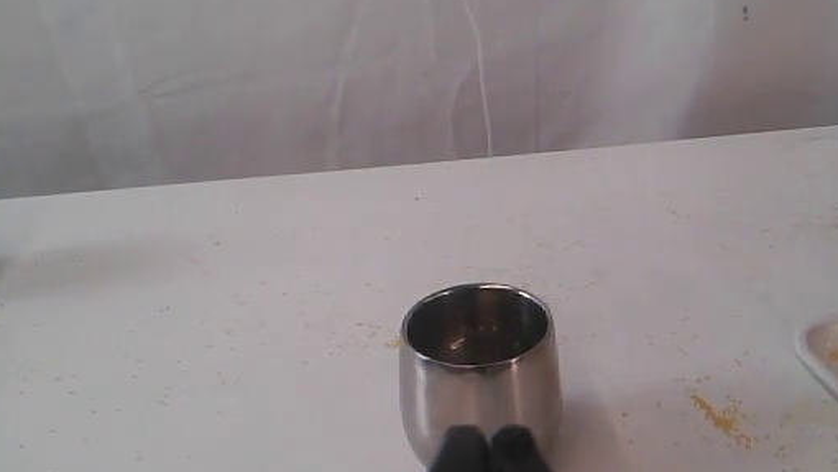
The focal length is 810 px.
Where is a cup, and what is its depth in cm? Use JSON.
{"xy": [477, 342], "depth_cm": 38.6}
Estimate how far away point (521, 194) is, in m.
0.65
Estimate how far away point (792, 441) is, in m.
0.39
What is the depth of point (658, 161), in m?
0.69
